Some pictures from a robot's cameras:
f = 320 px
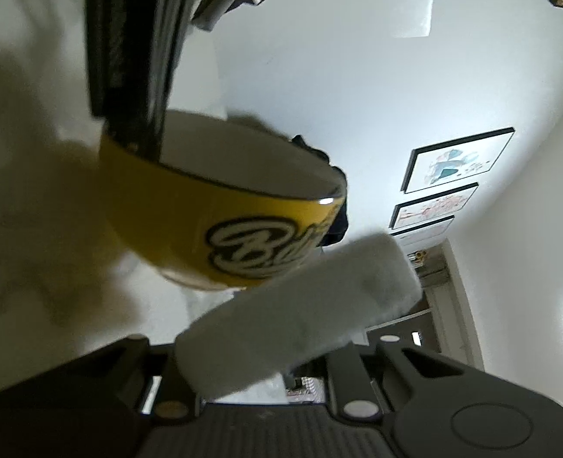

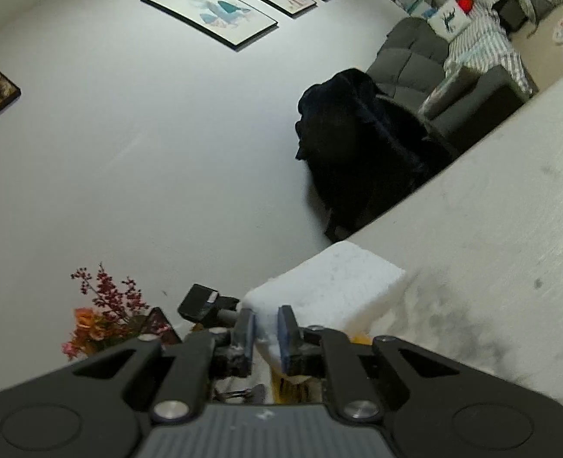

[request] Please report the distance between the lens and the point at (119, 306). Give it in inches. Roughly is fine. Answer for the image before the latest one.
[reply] 5 inches
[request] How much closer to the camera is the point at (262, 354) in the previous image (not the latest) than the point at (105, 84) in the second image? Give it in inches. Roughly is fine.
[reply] 42 inches
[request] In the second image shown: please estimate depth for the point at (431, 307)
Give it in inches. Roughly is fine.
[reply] 10 inches
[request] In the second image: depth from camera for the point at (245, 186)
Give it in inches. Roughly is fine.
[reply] 49 inches
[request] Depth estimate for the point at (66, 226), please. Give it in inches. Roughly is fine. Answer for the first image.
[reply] 4 inches
